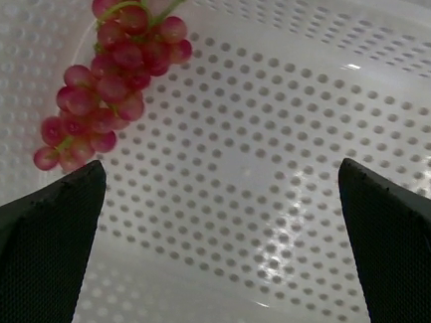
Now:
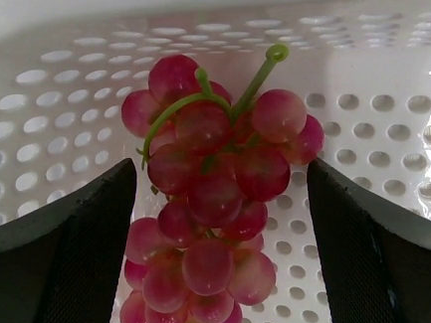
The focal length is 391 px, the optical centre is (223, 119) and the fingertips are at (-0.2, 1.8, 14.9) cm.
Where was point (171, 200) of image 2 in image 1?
[104, 51]
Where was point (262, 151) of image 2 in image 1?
[158, 44]
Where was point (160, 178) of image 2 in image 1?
[103, 37]
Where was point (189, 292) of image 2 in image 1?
[95, 107]
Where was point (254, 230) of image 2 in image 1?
[141, 85]
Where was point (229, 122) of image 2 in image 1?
[147, 24]
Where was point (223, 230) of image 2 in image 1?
[126, 74]
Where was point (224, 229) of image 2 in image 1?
[127, 74]
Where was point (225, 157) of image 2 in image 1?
[139, 41]
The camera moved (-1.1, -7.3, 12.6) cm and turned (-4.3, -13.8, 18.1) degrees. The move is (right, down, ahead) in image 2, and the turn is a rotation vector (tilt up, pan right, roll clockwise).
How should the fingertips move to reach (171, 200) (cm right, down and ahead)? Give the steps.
In image 1: (104, 51)
Lens distortion: small
With the camera's turn undone = (104, 51) rotated by (4.3, 13.8, -18.1) degrees = (180, 49)
Disparity in y = 49 - 200 = -151 px
Pixels from centre = 49 - 119 = -70 px
Depth = (focal length * move down - pixels from centre * move ahead) / disparity = (391 * (-7.3) - (-70) * 12.6) / (-151) = (-2854.3 - (-882)) / (-151) = -1972.3 / (-151) = 13.1 cm
Right of the camera = (x - centre x) * depth / focal length = (171 - 223) * 13.1 / 391 = -1.7 cm
Down from the camera = (y - centre y) * depth / focal length = (200 - 119) * 13.1 / 391 = 2.7 cm
From the fingertips = (right, down, depth) - fingertips = (-1.7, 2.7, 13.1) - (-0.2, 1.8, 14.9) = (-1.5, 0.9, -1.8) cm
Between the fingers? yes
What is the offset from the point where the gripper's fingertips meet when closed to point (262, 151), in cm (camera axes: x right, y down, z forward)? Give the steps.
In image 1: (158, 44)
Lens distortion: small
With the camera's turn undone = (158, 44) rotated by (4.3, 13.8, -18.1) degrees = (226, 24)
Disparity in y = 24 - 151 = -127 px
Pixels from centre = 24 - 119 = -95 px
Depth = (focal length * move down - pixels from centre * move ahead) / disparity = (391 * (-7.3) - (-95) * 12.6) / (-127) = (-2854.3 - (-1197)) / (-127) = -1657.3 / (-127) = 13.0 cm
Right of the camera = (x - centre x) * depth / focal length = (262 - 223) * 13.0 / 391 = 1.3 cm
Down from the camera = (y - centre y) * depth / focal length = (151 - 119) * 13.0 / 391 = 1.1 cm
From the fingertips = (right, down, depth) - fingertips = (1.3, 1.1, 13.0) - (-0.2, 1.8, 14.9) = (1.5, -0.7, -1.9) cm
Between the fingers? no
